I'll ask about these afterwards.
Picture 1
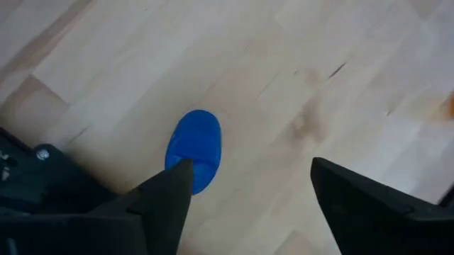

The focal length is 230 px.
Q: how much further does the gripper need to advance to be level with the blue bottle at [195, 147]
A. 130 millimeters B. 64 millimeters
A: B.
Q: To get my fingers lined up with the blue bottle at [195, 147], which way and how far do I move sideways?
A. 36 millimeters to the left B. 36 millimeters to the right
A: A.
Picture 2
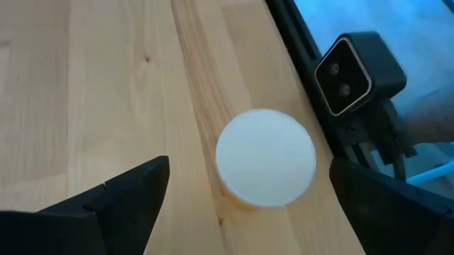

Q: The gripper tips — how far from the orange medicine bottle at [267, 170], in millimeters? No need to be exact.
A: 8 millimeters
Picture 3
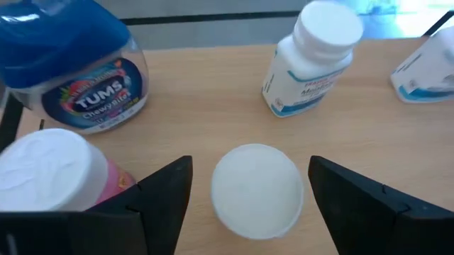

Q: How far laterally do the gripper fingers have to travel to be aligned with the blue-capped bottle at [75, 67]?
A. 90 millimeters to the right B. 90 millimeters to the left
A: B.
